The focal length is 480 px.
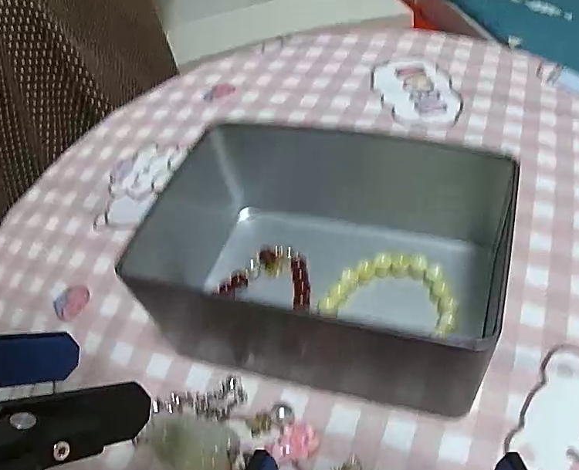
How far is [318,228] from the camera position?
26.0 cm

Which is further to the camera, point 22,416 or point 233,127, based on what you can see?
point 233,127

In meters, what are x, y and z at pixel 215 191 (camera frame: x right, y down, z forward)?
(-0.038, -0.023, 0.246)

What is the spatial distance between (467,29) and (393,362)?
1143 mm

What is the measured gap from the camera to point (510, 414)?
0.574 ft

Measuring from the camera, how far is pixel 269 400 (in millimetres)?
203

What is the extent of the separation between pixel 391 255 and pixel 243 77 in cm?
23.1

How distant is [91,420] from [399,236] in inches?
7.02

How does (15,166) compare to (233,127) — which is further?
(15,166)

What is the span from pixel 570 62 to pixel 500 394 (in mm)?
926

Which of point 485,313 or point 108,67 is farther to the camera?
point 108,67

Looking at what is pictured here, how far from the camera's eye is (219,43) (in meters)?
1.153

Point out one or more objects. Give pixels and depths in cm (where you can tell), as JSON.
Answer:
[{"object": "grey metal tin", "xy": [308, 372], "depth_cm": 18.8}, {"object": "pale yellow-green bead bracelet", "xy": [393, 287]}, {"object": "dark red bead bracelet", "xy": [292, 275]}, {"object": "silver chain", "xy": [228, 395]}]

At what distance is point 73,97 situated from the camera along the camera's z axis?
64.0cm

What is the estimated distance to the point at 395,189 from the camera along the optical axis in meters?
0.223

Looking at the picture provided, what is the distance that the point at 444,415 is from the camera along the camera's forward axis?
17.9 cm

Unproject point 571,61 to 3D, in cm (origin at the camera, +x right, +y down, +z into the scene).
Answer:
(56.1, -40.4, 84.0)

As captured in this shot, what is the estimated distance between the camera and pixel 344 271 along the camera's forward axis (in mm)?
231
